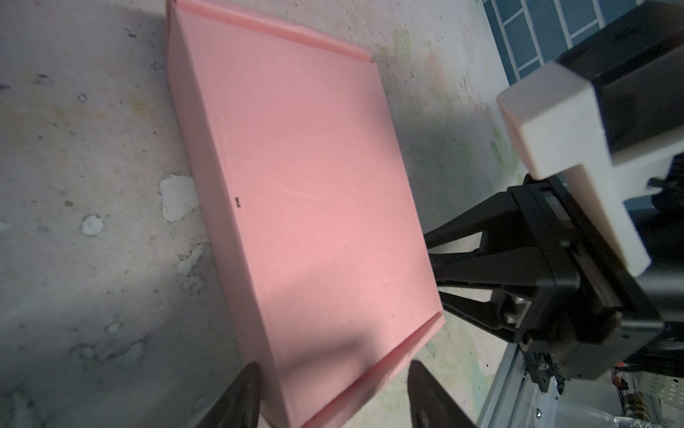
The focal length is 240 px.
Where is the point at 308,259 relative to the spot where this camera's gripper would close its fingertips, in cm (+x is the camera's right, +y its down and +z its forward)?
(-0.9, -4.1, 0.2)

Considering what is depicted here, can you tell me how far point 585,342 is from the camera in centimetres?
10.9

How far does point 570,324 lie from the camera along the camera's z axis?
0.11m

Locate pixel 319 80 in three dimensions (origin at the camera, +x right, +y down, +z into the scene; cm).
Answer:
(-0.7, -7.0, 11.8)

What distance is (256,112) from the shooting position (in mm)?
96

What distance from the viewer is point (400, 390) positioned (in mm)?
169

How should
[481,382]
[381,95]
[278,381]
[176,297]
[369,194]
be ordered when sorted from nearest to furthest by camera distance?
1. [278,381]
2. [176,297]
3. [369,194]
4. [381,95]
5. [481,382]

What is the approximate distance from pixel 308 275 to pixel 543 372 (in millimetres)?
380

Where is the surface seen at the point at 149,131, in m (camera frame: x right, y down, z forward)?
(-0.082, -0.043, 0.107)

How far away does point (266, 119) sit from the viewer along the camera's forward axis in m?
0.10

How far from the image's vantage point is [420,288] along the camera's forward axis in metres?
0.13

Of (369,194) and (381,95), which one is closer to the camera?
(369,194)

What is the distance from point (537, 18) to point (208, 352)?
0.75 metres

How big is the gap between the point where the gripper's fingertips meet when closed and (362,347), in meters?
0.02

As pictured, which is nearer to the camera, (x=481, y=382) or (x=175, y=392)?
(x=175, y=392)

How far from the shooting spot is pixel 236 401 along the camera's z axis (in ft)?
0.24

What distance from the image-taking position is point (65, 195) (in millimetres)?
88

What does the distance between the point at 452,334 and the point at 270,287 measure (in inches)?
7.86

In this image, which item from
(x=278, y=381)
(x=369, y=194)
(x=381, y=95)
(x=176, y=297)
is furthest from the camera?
(x=381, y=95)

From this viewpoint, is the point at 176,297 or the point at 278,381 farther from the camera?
the point at 176,297

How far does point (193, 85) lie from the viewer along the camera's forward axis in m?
0.09

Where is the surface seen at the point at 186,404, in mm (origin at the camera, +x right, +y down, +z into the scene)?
(-60, 65, 98)

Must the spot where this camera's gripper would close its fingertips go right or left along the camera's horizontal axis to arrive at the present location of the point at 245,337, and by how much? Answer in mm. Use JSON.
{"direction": "left", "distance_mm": 35}

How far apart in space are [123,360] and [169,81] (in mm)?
112

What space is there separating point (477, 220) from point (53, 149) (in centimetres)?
20.8

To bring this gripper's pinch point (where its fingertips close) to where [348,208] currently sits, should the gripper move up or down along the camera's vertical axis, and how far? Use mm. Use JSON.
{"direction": "up", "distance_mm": 62}
